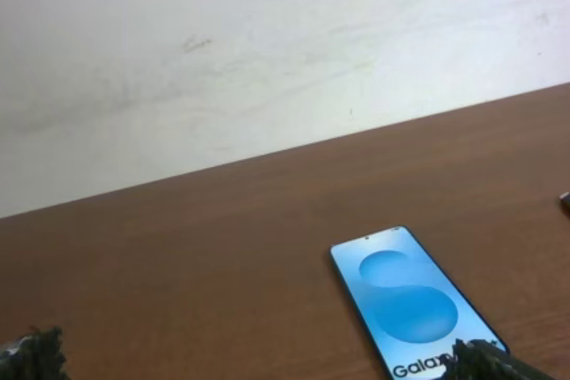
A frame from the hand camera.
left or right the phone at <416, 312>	Right.
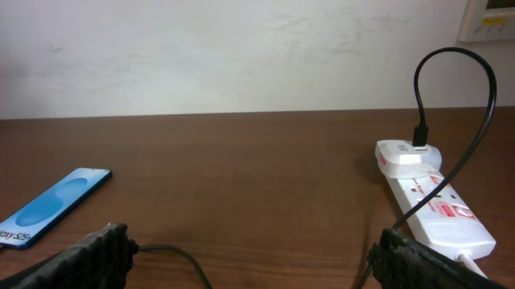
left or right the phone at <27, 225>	Left.
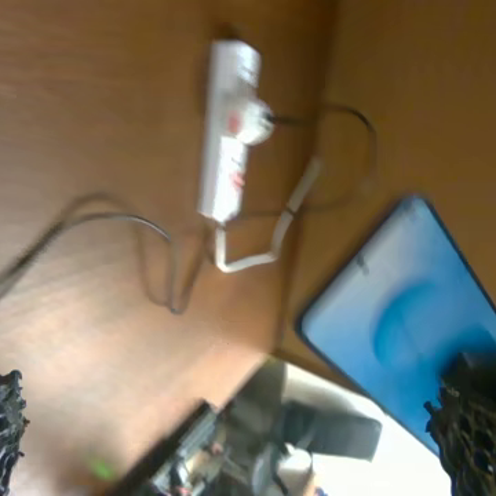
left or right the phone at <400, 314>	Right.
